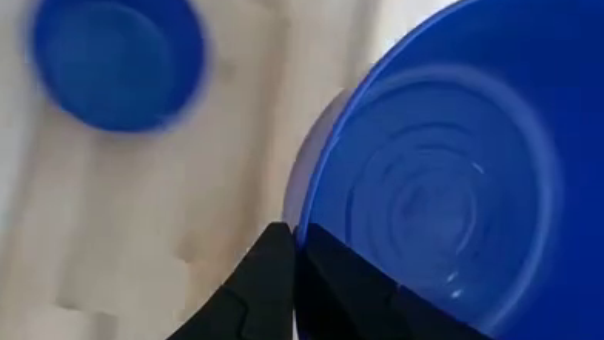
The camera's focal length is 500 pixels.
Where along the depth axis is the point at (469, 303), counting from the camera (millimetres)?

164 millimetres

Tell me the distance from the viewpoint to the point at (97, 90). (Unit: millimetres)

346 millimetres

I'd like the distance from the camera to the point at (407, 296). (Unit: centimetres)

7.5 centimetres

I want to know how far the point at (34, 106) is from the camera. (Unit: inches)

12.6 inches

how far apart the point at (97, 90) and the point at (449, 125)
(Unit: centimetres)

27.3 centimetres

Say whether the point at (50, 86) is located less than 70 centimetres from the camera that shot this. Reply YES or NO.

YES

